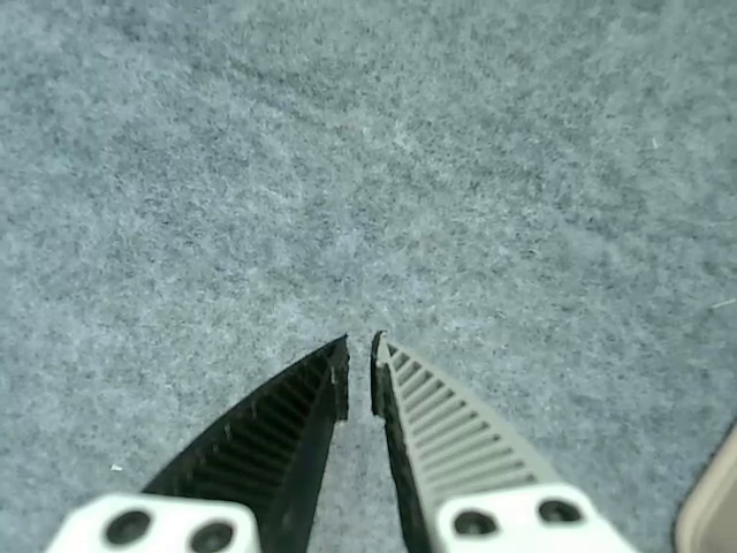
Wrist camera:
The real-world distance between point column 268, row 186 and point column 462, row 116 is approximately 0.055 metres.
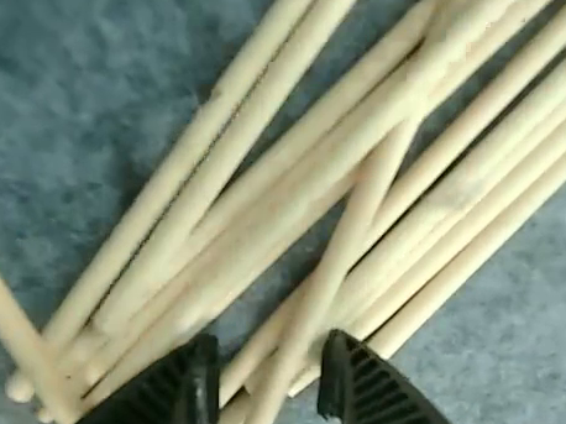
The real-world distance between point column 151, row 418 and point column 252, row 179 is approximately 0.045 metres.
